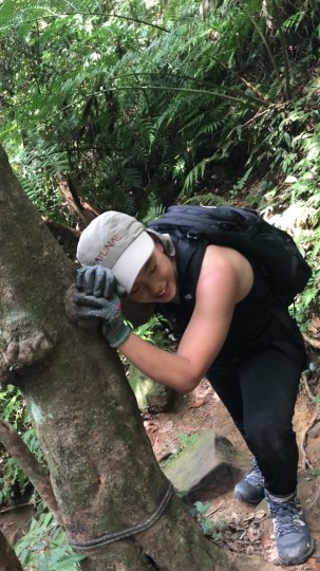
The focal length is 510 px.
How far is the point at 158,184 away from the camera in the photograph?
669 cm

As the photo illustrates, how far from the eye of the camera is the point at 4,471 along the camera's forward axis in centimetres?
546

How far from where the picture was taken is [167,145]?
6.38 metres

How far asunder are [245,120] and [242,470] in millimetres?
4136

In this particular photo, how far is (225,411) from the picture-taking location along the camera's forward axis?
4301 mm

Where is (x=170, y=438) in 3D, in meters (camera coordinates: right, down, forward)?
(0.09, 1.34, 4.43)

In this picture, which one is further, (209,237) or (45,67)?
(45,67)

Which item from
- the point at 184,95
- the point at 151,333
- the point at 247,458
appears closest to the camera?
the point at 247,458

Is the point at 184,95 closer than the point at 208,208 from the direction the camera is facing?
No

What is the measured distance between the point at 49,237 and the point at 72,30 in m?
5.05

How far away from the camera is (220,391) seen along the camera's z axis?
2.80 metres

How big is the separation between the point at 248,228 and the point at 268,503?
1.34 meters

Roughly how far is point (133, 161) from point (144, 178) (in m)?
0.27

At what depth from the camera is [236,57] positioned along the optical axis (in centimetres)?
630

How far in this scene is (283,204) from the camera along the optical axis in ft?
16.6

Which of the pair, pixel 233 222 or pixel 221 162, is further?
pixel 221 162

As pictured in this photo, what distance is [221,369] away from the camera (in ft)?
8.53

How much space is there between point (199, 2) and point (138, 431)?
20.8 feet

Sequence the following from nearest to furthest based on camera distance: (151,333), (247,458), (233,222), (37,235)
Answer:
(37,235)
(233,222)
(247,458)
(151,333)

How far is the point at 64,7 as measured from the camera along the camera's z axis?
5.37 meters

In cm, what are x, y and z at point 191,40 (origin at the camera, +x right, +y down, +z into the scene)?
(35, -269, 566)

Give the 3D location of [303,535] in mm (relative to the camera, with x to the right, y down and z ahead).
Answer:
(660, 1147, 2315)

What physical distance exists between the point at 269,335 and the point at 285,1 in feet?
15.6
